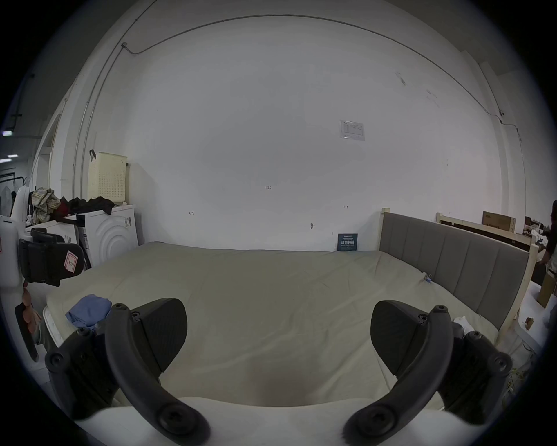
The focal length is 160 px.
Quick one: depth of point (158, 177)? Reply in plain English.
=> Roughly 47 in from the viewpoint.
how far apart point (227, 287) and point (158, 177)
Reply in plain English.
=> That's roughly 48 in.
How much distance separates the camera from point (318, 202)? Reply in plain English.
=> Estimated at 48 in.
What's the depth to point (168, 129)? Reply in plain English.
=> 44 in or so.
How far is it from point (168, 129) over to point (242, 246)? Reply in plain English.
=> Roughly 50 in.
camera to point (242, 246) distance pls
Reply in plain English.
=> I'd estimate 50 in.
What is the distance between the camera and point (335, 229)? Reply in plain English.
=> Point (335, 229) sits about 49 in away.
